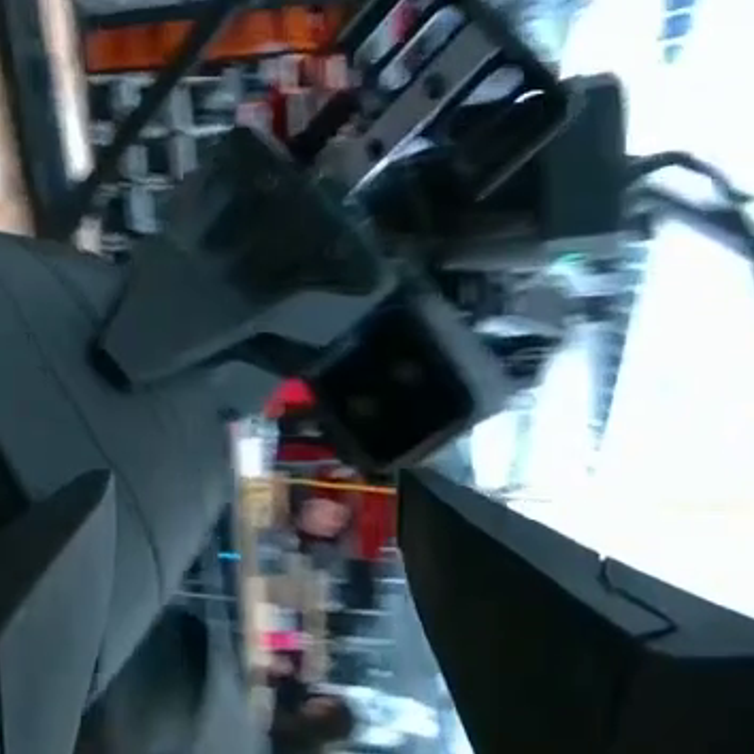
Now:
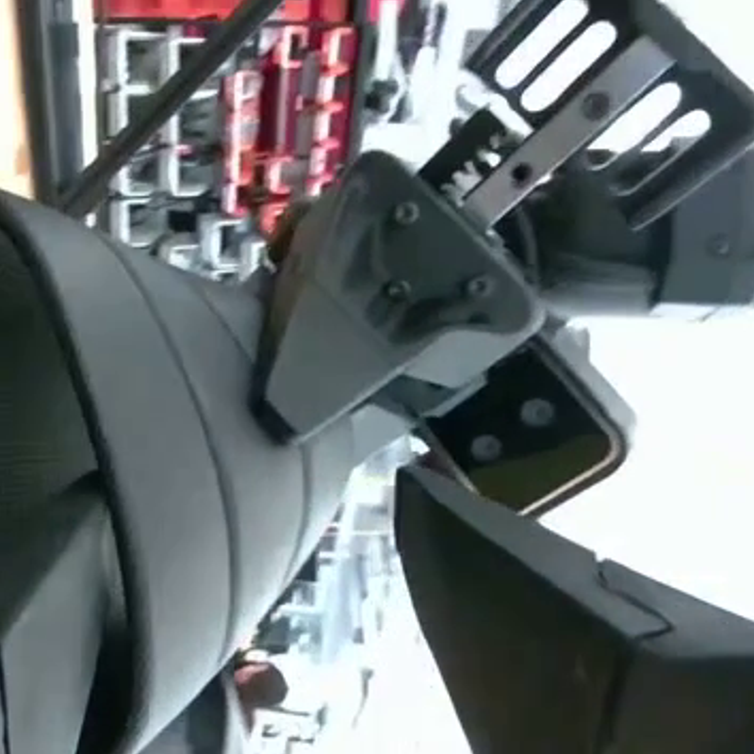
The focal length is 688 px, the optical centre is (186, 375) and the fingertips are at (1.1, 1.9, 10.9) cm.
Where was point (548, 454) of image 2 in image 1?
[417, 409]
